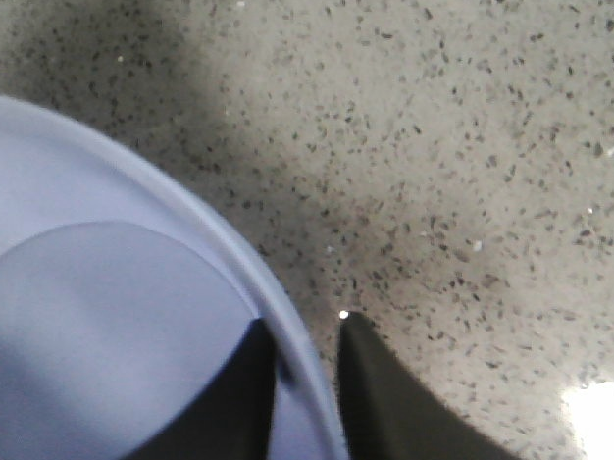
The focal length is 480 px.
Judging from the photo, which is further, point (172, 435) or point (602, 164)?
point (602, 164)

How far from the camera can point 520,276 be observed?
0.448 ft

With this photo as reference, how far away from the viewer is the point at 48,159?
0.13 metres

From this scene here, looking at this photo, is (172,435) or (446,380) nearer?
(172,435)

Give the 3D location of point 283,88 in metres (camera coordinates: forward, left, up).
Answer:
(0.146, 0.007, 0.043)

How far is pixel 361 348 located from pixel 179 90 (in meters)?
0.10

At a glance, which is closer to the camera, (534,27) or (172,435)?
(172,435)

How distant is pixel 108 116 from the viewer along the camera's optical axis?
0.503 ft

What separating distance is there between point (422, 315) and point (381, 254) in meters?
0.02

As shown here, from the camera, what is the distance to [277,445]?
13.0 centimetres

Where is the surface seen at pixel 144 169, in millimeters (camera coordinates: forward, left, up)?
(139, 47, 18)

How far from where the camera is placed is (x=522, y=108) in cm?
13.7

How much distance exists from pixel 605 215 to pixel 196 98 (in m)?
0.12

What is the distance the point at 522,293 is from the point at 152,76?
0.422 feet

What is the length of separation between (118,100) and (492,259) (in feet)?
0.41

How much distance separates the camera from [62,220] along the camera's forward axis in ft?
0.46

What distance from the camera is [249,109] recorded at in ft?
0.48

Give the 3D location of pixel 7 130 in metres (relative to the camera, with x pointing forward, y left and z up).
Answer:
(0.124, 0.077, 0.025)

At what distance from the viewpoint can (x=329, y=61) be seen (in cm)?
14.4

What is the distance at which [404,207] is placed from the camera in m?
0.14

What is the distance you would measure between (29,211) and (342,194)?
0.09 m
